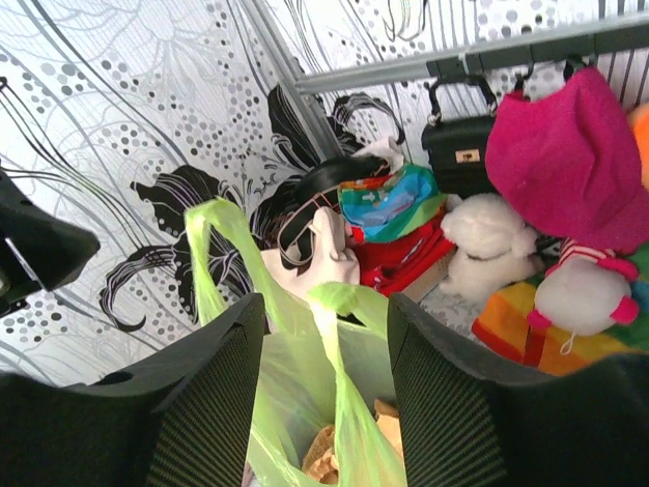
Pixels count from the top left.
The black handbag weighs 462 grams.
Do you think point 413,39 or the point at 325,255 is closer to the camera? Use a full sentence.
Answer: Between point 413,39 and the point at 325,255, the one that comes first in depth is point 413,39.
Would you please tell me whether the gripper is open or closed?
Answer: It is open.
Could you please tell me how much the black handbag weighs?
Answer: 462 grams.
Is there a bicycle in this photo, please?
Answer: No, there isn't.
From the viewpoint of this shot, is point 111,46 under 410 mm away?
Answer: No.
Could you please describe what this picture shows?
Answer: A gripper's two dark ridged fingers are near a light green plastic bag, with soft toys, colourful fabric items, a black handbag and a bright pink hat behind it, against a white and black patterned backdrop.
Depth reading at point 140,381? Use a full sentence.
Answer: The camera sees point 140,381 at a depth of 69 mm.
If I'm looking through this camera, how far away is point 230,471? Use a full sentence.
Answer: Point 230,471 sits 97 mm from the camera.
